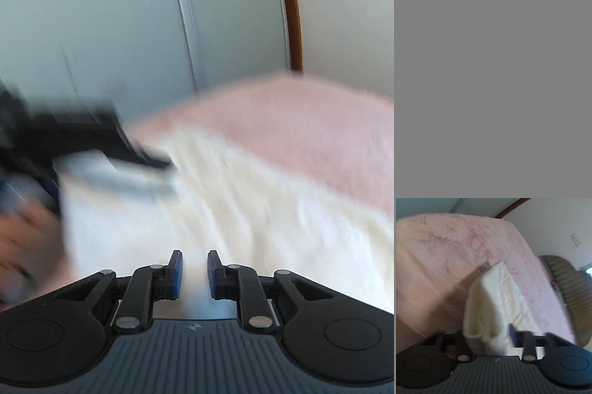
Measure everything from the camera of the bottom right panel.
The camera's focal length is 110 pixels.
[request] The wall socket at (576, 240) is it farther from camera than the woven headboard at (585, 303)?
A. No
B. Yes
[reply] A. No
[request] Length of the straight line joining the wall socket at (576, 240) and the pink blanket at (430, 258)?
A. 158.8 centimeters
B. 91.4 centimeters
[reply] A. 158.8 centimeters
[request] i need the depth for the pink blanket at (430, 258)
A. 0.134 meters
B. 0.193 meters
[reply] A. 0.134 meters
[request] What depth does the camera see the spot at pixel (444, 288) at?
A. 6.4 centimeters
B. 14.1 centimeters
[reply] B. 14.1 centimeters
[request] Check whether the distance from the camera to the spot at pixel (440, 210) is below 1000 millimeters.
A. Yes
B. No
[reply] A. Yes
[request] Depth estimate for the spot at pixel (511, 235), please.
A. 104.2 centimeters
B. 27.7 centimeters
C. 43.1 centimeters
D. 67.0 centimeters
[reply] C. 43.1 centimeters
